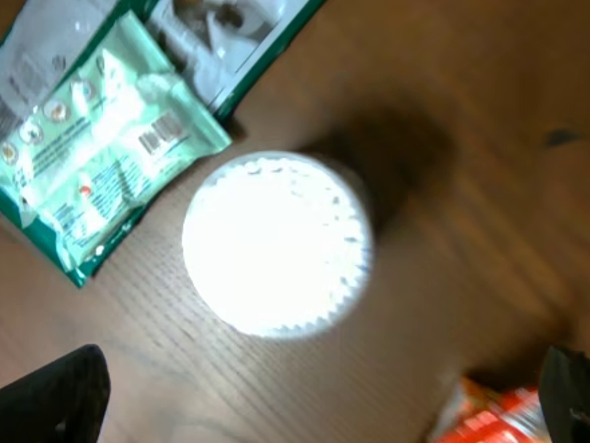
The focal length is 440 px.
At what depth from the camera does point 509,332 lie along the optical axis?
244mm

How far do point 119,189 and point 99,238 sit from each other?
0.037 m

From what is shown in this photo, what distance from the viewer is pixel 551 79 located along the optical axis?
0.710 feet

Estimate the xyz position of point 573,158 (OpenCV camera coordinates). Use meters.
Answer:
(0.147, -0.033, 0.220)

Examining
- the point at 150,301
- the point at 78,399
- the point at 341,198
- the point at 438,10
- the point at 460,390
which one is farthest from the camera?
the point at 150,301

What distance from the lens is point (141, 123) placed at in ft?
0.790

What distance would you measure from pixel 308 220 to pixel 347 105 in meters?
0.097

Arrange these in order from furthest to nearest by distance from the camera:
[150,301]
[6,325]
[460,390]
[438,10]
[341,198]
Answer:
[6,325] → [150,301] → [460,390] → [438,10] → [341,198]

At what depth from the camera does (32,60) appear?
0.264 metres

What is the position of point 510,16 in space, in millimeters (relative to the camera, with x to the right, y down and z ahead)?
(111, -105, 216)

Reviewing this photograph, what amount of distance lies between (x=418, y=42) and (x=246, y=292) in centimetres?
15.8

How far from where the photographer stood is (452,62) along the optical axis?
226mm

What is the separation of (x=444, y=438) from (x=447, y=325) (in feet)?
0.201

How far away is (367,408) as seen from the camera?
0.896 feet

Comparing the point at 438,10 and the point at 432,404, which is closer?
the point at 438,10

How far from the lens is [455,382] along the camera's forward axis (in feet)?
0.842

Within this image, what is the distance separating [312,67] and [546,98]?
0.125 m

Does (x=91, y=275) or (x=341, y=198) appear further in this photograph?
(x=91, y=275)

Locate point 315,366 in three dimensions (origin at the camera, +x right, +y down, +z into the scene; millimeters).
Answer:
(13, 92, 276)

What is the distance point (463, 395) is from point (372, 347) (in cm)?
5.8

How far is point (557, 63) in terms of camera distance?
214 millimetres

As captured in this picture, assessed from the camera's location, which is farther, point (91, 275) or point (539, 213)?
point (91, 275)

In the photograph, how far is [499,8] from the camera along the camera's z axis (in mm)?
216
